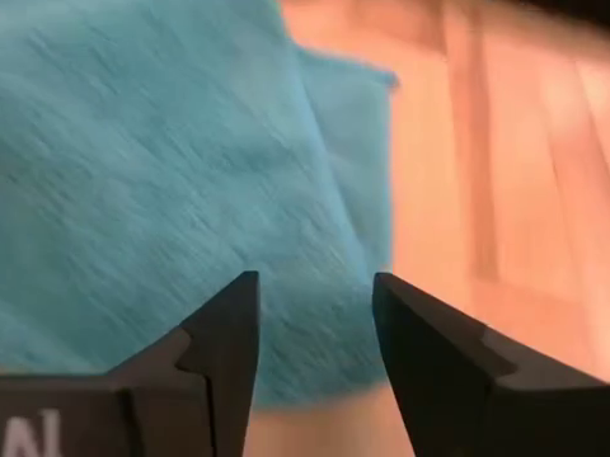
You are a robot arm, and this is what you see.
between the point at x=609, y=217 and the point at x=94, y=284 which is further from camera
The point at x=609, y=217
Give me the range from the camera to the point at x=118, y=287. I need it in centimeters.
10.7 centimetres
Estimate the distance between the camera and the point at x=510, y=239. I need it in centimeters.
16.7 centimetres
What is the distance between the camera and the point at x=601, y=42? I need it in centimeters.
24.9 centimetres
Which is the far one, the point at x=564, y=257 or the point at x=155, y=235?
The point at x=564, y=257
